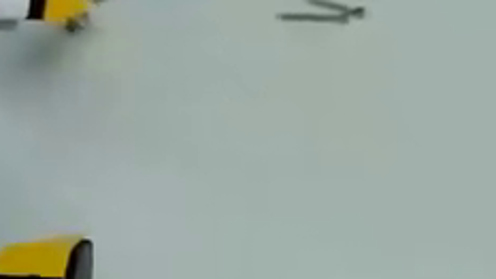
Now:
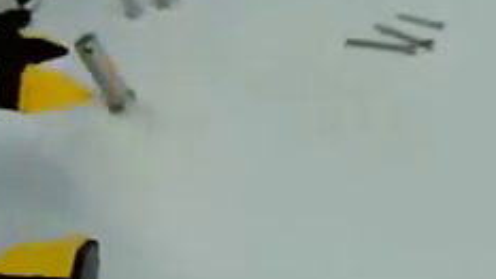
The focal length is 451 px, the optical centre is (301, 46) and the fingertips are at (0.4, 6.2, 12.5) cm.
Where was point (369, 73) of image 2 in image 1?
[303, 48]
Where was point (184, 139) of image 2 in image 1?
[129, 128]
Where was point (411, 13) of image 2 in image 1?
out of view
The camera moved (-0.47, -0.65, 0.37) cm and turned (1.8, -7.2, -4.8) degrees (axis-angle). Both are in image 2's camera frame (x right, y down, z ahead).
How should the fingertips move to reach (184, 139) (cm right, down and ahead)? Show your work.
In image 1: (129, 128)
Lens distortion: too large to triangulate
Depth by eye ≈ 29.3 cm
Right of the camera ≈ -8.0 cm
Down from the camera ≈ 6.3 cm
Offset = (right, down, depth) - fingertips = (-8.0, 6.3, 29.3) - (0.4, 6.2, 12.5) = (-8.4, 0.1, 16.8) cm
Would closing now pinch that exact spot? no
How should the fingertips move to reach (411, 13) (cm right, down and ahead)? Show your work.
In image 1: out of view, so can't triangulate
Depth by eye ≈ 33.9 cm
Right of the camera ≈ 8.5 cm
Down from the camera ≈ -2.5 cm
Offset = (right, down, depth) - fingertips = (8.5, -2.5, 33.9) - (0.4, 6.2, 12.5) = (8.1, -8.7, 21.4) cm
Would closing now pinch that exact spot? no
